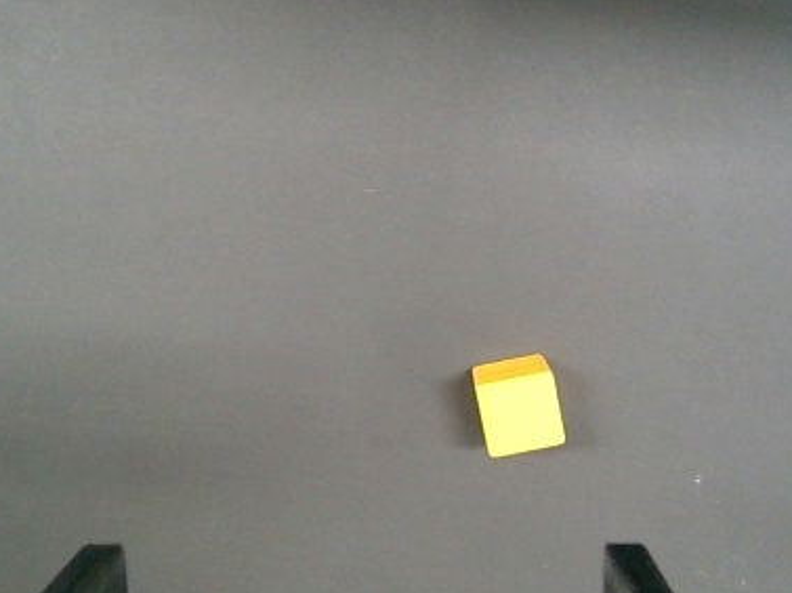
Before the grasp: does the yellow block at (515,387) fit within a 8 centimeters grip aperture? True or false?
true
